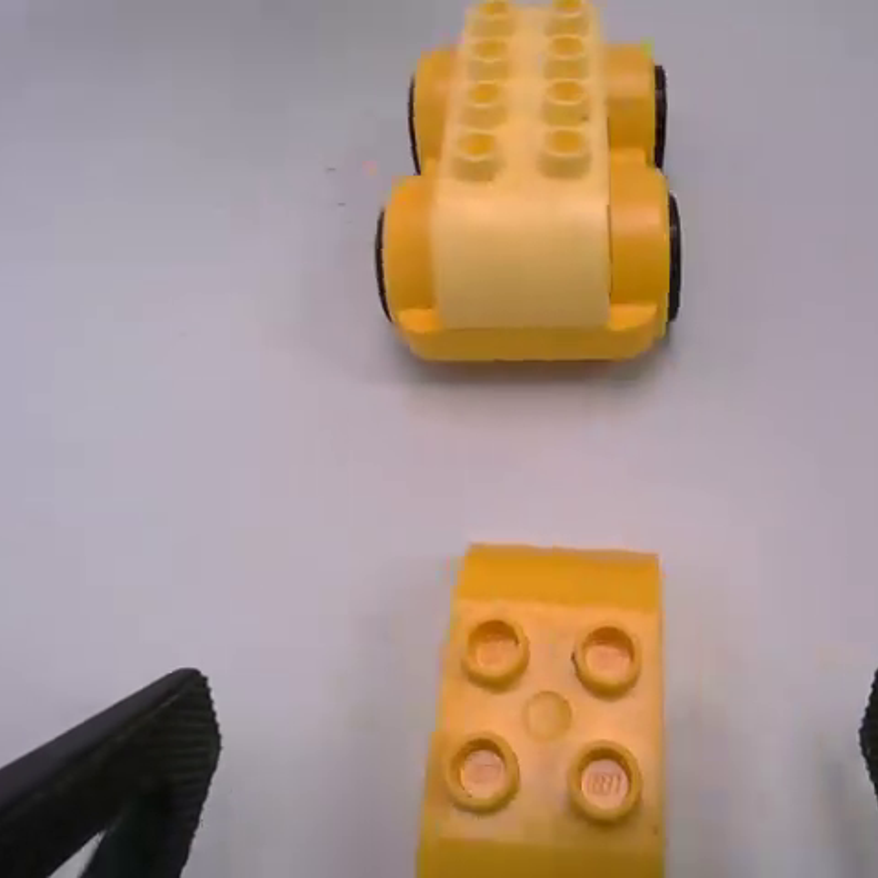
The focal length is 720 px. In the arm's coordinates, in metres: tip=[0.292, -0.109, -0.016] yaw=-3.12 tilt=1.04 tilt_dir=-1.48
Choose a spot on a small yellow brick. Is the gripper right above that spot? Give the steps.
Small yellow brick: pixel (546, 716)
Going straight down, the gripper lands at: (545, 711)
Offset right in the image ~ 0.000 m
Offset up in the image ~ -0.001 m
Image right, in the arm's axes = (cos(yaw), sin(yaw)) = (cos(-3.12), sin(-3.12)) = (-1.000, -0.022)
Image up, in the arm's axes = (-sin(yaw), cos(yaw)) = (0.022, -1.000)
Move = offset right * image right + offset up * image up = 0.000 * (-1.000, -0.022) + (-0.001) * (0.022, -1.000) = (0.000, 0.001) m
Goal = tip + move = (0.292, -0.109) + (0.000, 0.001) = (0.292, -0.108) m
Distance to move = sqrt(0.000**2 + 0.001**2) = 0.001 m
Lined up (within 0.02 m)? 0.001 < 0.02, so yes
